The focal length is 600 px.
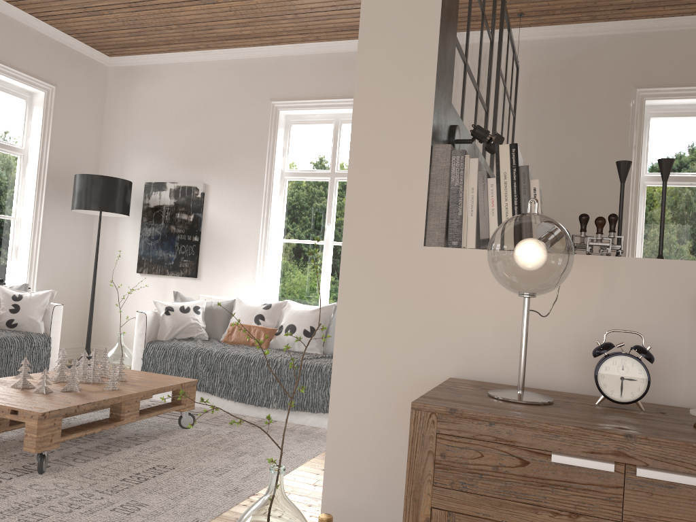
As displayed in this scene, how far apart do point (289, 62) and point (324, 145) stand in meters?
0.83

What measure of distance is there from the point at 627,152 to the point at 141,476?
3.94 metres

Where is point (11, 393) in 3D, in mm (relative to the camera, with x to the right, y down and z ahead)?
(-1642, 649, 2945)

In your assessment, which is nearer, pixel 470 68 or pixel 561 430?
pixel 561 430

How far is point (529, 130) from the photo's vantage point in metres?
4.77

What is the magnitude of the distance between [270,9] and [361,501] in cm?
419

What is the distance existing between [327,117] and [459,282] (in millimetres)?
4279

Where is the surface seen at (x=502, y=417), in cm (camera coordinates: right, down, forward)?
(28, 28, 109)

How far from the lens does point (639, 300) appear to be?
1400 millimetres

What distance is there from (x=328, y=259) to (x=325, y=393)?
1.77m

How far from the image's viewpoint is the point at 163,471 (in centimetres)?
288

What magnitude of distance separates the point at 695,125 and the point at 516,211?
12.6 ft

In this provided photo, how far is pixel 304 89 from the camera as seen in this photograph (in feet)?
18.0

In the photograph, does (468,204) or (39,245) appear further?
(39,245)

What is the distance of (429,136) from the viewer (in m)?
1.60

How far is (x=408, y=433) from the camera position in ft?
5.14

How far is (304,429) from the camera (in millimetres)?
3899

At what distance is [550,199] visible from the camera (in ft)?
15.3

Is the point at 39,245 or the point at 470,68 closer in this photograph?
the point at 470,68

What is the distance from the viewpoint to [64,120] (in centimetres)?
578

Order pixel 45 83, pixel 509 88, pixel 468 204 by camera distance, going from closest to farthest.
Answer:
pixel 468 204 < pixel 509 88 < pixel 45 83

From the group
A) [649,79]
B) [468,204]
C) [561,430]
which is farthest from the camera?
[649,79]

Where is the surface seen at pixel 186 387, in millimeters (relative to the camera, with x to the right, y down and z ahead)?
(-971, 762, 3626)
